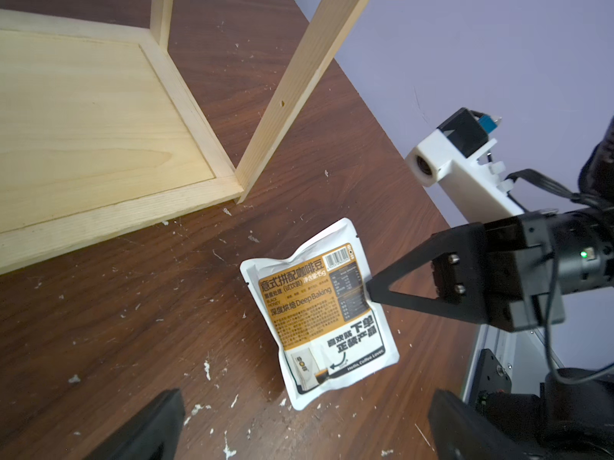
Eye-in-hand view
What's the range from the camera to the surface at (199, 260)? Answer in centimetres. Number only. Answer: 22.1
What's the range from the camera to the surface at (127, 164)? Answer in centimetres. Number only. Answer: 20.0
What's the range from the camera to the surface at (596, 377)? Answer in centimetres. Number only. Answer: 29.2
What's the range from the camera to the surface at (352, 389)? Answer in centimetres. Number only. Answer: 25.6
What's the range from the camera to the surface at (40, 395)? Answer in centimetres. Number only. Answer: 14.1
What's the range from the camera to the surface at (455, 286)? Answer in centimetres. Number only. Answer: 19.3
